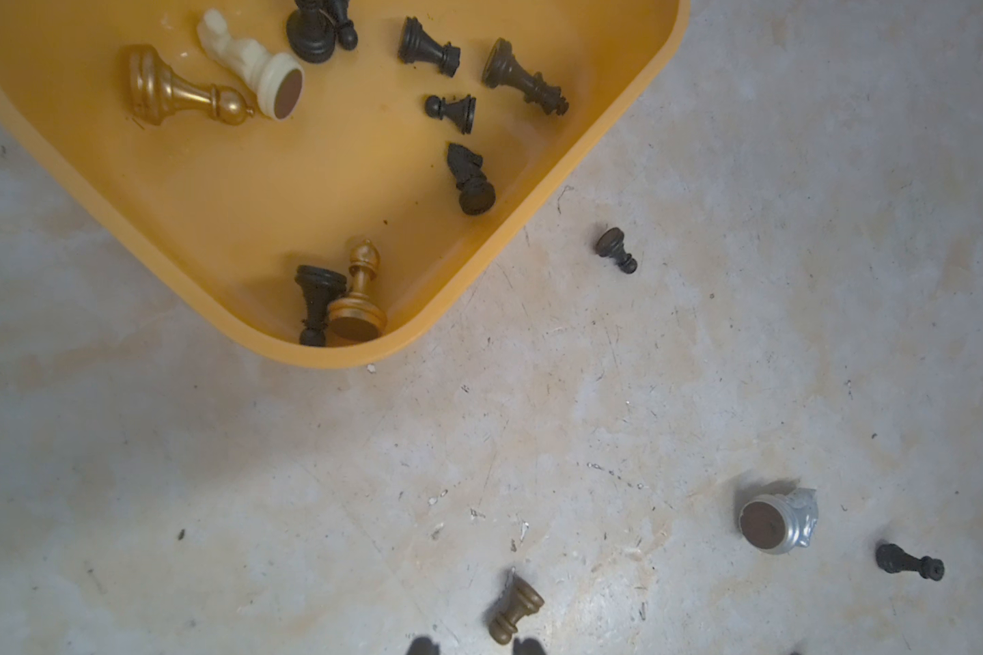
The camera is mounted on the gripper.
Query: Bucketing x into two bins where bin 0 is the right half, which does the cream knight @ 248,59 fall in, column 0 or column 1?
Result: column 1
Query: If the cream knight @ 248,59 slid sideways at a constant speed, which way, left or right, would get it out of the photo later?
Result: right
